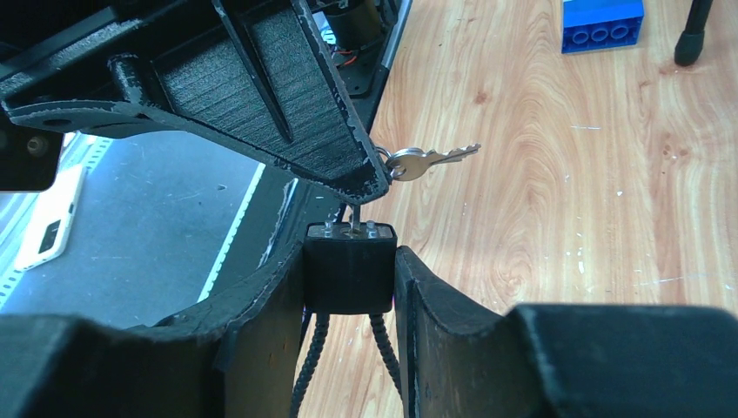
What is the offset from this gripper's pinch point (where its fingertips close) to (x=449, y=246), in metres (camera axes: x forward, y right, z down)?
(0.174, 0.079, 0.017)

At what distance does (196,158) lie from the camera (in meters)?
0.51

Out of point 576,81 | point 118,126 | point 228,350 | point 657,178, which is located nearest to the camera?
point 228,350

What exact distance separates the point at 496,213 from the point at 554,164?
6.8cm

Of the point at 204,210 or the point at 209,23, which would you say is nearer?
the point at 209,23

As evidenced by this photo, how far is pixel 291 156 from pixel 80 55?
67mm

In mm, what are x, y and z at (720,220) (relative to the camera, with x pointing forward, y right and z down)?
(260, 250, 10)

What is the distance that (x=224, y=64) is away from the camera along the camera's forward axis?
12.0 centimetres

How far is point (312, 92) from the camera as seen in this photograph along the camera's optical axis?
0.12 metres

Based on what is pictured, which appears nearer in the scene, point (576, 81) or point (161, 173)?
point (576, 81)

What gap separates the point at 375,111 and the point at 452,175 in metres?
0.14

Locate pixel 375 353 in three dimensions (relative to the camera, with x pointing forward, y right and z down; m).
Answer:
(0.301, 0.008, 0.118)

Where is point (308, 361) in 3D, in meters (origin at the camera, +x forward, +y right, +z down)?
(0.152, -0.023, 0.063)

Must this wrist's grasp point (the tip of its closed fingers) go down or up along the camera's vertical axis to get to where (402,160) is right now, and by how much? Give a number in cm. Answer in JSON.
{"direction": "up", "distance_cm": 3.5}

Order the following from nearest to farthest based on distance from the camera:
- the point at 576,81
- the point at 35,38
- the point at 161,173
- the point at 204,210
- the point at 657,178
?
the point at 35,38 < the point at 657,178 < the point at 576,81 < the point at 204,210 < the point at 161,173

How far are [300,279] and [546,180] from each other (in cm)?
26.6

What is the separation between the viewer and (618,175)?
301 mm

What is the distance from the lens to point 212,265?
40.5cm

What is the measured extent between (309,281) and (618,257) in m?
0.25

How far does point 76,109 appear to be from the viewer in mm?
113

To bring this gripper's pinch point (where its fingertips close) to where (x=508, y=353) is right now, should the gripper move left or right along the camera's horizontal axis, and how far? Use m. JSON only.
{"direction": "right", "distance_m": 0.020}

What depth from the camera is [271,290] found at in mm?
95

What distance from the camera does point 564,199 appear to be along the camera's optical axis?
0.31m

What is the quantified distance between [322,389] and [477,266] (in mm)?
161

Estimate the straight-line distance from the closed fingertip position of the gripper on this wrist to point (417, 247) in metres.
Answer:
0.19

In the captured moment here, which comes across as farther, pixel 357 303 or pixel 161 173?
pixel 161 173

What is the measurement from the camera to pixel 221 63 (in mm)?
120
